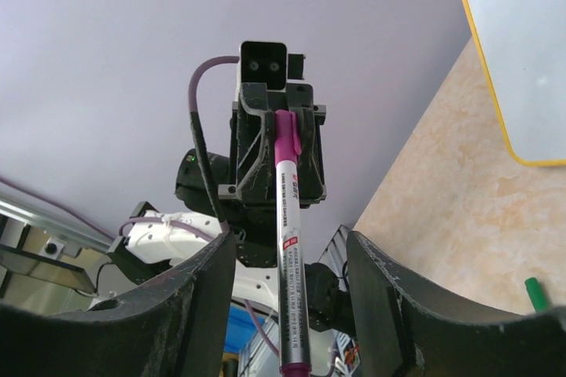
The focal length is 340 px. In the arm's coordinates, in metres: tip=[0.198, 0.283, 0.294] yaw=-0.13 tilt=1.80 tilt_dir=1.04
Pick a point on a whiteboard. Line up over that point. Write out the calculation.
Whiteboard: pixel (554, 45)
Where the gripper would land: right of the image
Offset right in the image: about 0.192 m (as if seen from straight overhead; perspective puts the point's pixel left of the landing spot)
Offset up in the image: about 0.206 m
Image right, in the arm's axes = (cos(yaw), sin(yaw)) = (cos(-0.13), sin(-0.13)) = (0.992, -0.130)
Image up, in the arm's axes = (-sin(yaw), cos(yaw)) = (0.130, 0.992)
Move = offset right * image right + offset up * image up = 0.192 * (0.992, -0.130) + 0.206 * (0.130, 0.992) = (0.217, 0.179) m
Target = tip + move = (0.198, 0.283) + (0.217, 0.179) = (0.415, 0.462) m
Length of the move = sqrt(0.217^2 + 0.179^2) = 0.281 m
Lined up to begin with (within 0.02 m)? 0.281 >= 0.02, so no
